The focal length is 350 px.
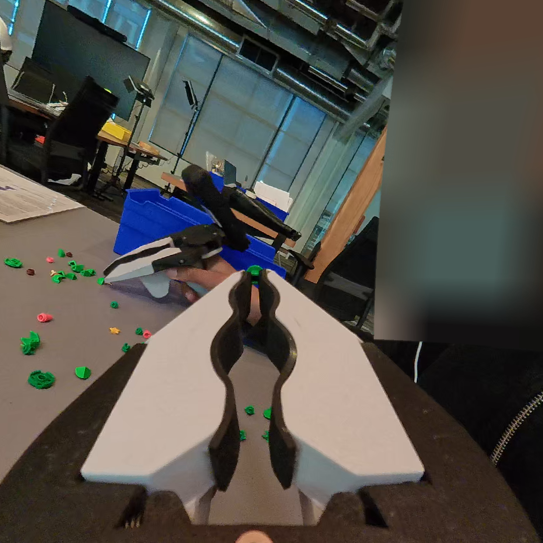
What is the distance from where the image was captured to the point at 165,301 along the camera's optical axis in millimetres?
490

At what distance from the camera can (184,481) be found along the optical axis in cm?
6.1

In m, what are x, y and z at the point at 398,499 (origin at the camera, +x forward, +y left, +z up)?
(0.057, -0.022, -0.040)

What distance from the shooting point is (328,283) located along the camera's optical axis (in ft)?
6.628

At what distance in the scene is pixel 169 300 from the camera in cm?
49.8

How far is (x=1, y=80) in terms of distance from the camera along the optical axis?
1.329 feet

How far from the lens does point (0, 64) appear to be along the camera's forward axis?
40.3 centimetres

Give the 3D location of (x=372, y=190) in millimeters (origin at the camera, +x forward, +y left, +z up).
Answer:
(2981, -802, 616)

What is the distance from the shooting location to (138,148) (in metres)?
4.103

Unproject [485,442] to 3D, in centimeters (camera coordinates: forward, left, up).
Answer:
(25.7, -16.1, -13.1)

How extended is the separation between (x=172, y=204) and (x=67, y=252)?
298 millimetres

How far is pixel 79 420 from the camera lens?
0.069 m

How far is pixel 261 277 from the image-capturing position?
134 mm
